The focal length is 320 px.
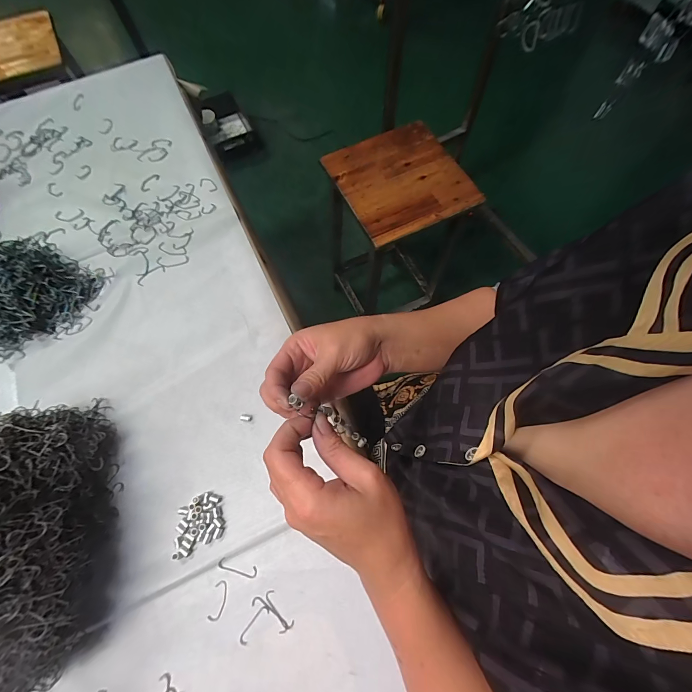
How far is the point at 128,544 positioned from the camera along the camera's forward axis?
38.7 cm

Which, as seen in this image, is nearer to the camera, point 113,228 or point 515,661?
point 515,661

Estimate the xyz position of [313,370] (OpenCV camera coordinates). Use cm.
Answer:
(-2.5, 1.9, 24.9)

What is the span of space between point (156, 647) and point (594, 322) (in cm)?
52.4

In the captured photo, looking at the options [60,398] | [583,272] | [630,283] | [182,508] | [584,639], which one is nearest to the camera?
[584,639]

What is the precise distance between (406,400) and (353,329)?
0.923 feet

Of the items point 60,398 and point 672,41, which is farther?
point 672,41

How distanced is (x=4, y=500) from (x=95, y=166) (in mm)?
566

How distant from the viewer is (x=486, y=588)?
0.706 ft

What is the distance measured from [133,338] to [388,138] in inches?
29.24

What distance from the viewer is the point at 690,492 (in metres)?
0.154

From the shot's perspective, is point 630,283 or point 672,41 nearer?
point 630,283

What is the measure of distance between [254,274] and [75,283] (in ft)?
0.880

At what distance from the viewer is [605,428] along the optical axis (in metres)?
0.199

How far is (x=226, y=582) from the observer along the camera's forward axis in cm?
37.0

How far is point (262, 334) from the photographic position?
0.471 m

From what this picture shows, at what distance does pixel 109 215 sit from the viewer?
0.554 meters

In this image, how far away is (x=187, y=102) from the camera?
645 mm

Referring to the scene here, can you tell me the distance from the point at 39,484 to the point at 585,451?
503 millimetres

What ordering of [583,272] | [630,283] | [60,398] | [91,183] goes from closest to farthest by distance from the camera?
[630,283] → [583,272] → [60,398] → [91,183]

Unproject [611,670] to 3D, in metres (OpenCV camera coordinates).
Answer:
(0.122, 0.149, 0.149)

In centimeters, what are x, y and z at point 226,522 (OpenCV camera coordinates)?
(-14.3, 21.2, 39.0)

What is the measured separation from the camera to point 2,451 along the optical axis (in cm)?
33.8
